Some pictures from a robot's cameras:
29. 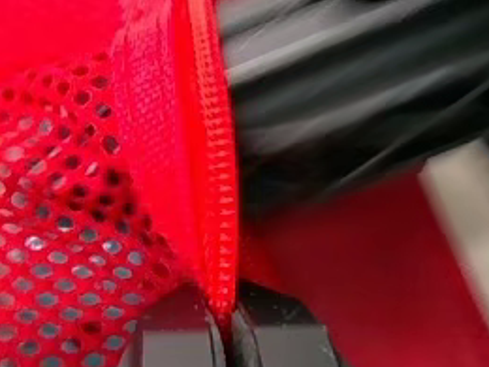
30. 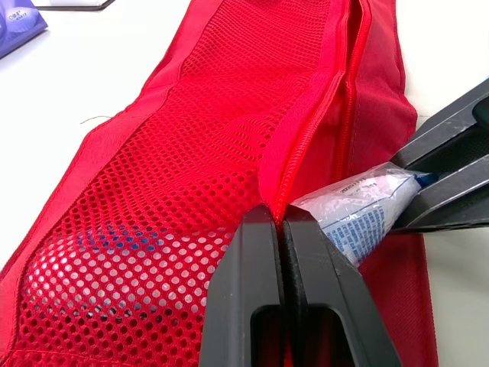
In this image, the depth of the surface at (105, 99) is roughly 23.2 centimeters.
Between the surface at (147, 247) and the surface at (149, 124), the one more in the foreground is the surface at (147, 247).
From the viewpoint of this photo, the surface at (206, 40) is 20.9 centimeters away.
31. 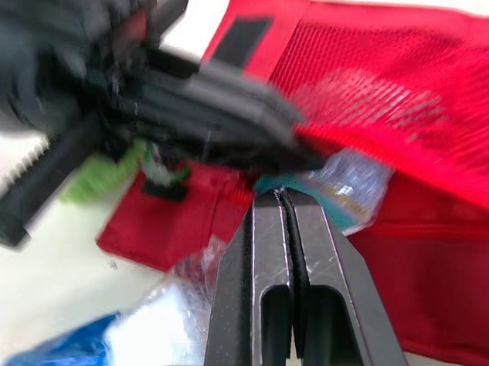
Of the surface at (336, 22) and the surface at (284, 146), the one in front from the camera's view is the surface at (284, 146).
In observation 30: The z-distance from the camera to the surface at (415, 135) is 12.0 centimeters.
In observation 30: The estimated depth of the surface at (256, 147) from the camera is 13.0 centimeters.
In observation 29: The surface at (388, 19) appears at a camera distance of 11.6 centimeters.
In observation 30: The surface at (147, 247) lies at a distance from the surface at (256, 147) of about 6.0 centimeters.
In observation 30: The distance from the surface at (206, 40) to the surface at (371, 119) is 13.0 centimeters.
